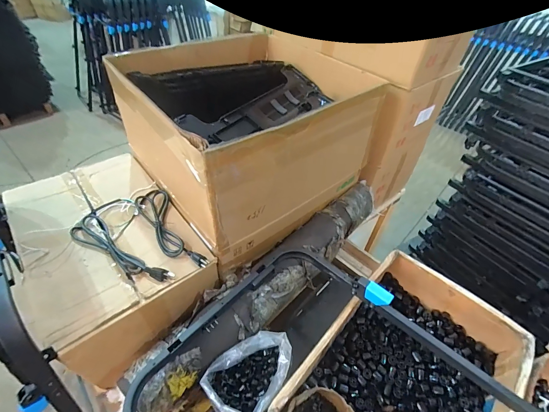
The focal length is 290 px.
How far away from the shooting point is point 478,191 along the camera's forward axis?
1279mm

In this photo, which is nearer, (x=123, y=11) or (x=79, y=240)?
(x=79, y=240)

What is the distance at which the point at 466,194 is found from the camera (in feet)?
4.323

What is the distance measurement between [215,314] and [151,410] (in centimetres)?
19.7

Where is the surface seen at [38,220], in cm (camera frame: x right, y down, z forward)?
(-57.7, 3.4, 70.2)

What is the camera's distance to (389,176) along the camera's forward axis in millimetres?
1045

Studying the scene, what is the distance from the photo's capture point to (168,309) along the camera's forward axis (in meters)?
0.636

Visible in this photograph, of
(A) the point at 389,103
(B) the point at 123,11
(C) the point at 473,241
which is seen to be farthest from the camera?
(B) the point at 123,11

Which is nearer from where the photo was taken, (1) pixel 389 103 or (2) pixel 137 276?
(2) pixel 137 276

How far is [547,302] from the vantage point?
1277 mm

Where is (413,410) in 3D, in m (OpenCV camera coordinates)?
(0.309, 0.453, 0.636)

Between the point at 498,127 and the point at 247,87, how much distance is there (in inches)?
40.95

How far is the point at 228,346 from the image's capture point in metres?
0.617

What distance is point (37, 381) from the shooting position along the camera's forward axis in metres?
0.501

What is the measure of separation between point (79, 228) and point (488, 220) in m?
1.557

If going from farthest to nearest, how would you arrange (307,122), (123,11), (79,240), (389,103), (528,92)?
(123,11), (528,92), (389,103), (79,240), (307,122)

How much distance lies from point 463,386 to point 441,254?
1.112 metres

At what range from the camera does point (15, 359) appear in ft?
1.468

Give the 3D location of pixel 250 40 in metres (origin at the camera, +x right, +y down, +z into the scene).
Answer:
(-0.084, -0.571, 0.992)

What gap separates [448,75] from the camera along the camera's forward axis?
884 millimetres

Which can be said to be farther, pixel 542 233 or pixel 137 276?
pixel 542 233

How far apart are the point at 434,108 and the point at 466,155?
449mm

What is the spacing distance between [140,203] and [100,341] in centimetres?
34.1
